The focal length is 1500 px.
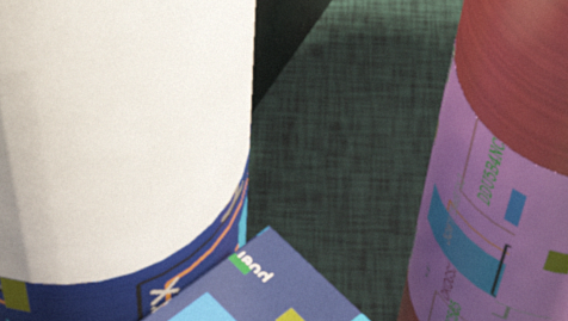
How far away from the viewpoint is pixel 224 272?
1.171ft

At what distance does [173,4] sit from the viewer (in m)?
0.283

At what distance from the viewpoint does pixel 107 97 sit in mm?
290

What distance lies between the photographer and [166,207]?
1.083 feet

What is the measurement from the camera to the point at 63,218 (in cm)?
32.0

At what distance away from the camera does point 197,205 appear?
1.116 ft
